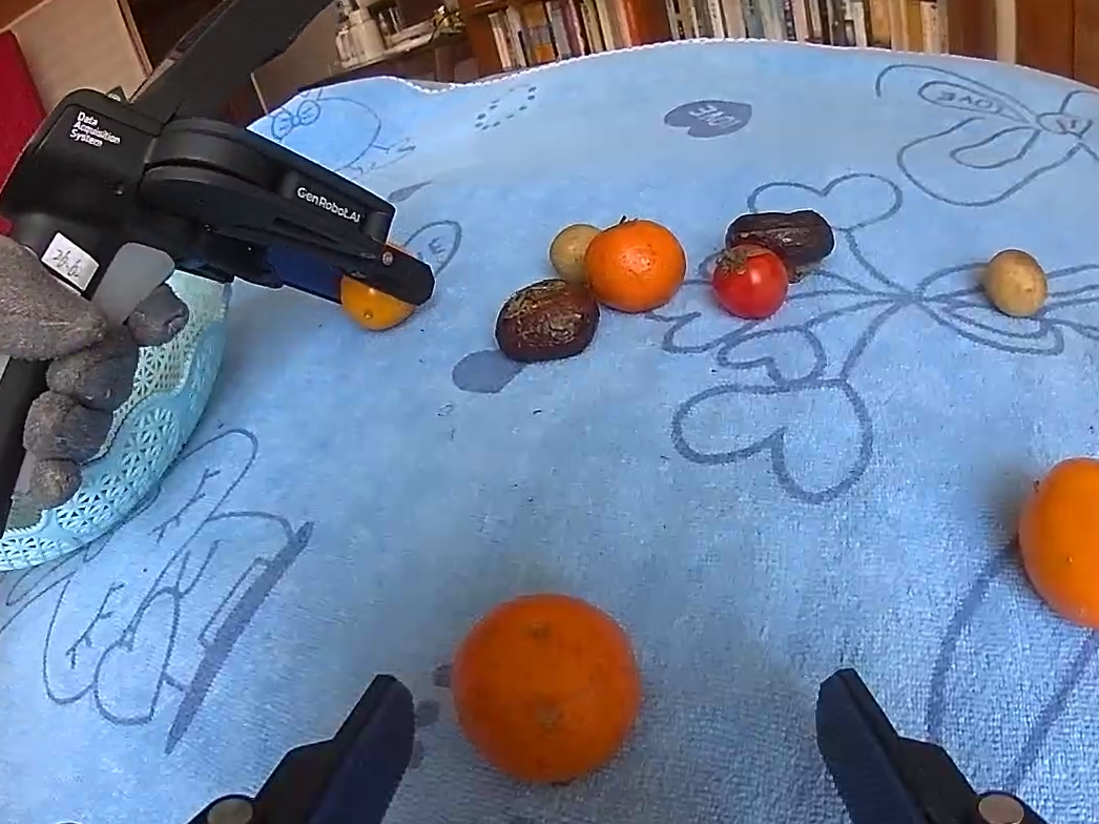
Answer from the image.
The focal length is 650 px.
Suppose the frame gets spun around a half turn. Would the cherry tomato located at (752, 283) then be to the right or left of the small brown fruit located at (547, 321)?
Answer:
Left
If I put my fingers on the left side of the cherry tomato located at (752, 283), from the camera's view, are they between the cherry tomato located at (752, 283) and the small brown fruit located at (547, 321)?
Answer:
Yes
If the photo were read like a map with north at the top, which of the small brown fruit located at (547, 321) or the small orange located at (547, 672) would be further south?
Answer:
The small orange
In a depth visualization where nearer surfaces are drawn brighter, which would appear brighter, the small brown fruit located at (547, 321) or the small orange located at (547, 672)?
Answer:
The small orange
